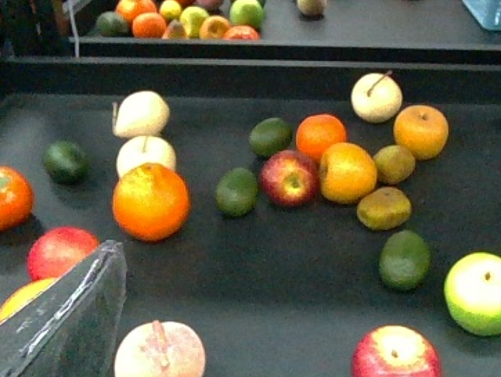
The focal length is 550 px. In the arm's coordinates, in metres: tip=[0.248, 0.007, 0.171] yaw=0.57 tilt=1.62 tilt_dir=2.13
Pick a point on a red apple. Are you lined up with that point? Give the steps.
Red apple: pixel (397, 367)
Spot straight below the gripper: below the picture
Gap right in the picture ≈ 0.070 m
Gap up in the picture ≈ 0.260 m
Picture right, in the arm's axes = (cos(yaw), sin(yaw)) = (cos(0.57), sin(0.57)) = (0.842, 0.540)
Picture up, in the arm's axes = (-sin(yaw), cos(yaw)) = (-0.540, 0.842)
Move = gap right × picture right + gap up × picture up = 0.070 × (0.842, 0.540) + 0.260 × (-0.540, 0.842) = (-0.081, 0.257) m
Target = tip + move = (0.248, 0.007) + (-0.081, 0.257) = (0.167, 0.264) m
Distance to move = √((-0.081)² + 0.257²) = 0.269 m
Lined up (within 0.02 m)? 0.269 ≥ 0.02, so no
